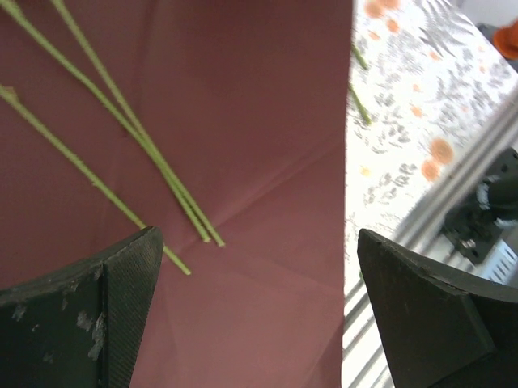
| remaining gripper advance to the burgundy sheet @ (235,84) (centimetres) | 27.4 |
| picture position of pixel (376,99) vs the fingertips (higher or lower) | higher |
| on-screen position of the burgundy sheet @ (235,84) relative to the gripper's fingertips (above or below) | above |
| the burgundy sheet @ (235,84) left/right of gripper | left |
